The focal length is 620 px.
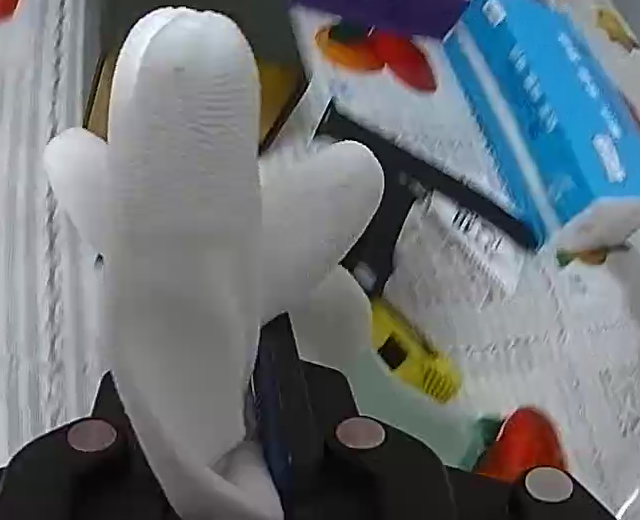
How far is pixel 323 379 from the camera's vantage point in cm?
9.3

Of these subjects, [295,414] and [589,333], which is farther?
[589,333]

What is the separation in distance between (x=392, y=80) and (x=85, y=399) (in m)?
0.246

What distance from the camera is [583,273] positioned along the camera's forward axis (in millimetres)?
339

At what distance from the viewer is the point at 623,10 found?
2.428 ft

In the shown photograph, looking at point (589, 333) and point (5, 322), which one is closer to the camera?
point (5, 322)

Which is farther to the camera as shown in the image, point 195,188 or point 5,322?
point 5,322

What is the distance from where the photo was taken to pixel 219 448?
2.98 inches

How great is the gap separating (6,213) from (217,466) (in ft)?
0.548

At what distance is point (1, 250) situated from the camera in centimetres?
19.6

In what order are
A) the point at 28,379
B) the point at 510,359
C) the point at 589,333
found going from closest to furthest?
1. the point at 28,379
2. the point at 510,359
3. the point at 589,333

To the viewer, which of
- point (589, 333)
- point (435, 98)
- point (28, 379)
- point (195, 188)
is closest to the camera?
point (195, 188)

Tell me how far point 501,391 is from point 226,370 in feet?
0.735

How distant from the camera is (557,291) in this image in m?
0.320

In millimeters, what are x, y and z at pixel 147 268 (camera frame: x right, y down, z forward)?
(-19, 1, 68)

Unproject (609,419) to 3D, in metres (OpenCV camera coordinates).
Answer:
(0.155, 0.089, 0.295)

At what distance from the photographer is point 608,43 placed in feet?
1.786

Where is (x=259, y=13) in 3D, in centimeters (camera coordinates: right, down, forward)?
(-2.2, -9.3, 22.0)

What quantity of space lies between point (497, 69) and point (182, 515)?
32.9 cm

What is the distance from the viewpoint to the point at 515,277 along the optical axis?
1.012 ft

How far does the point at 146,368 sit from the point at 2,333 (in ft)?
0.460

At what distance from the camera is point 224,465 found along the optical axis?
0.076 m
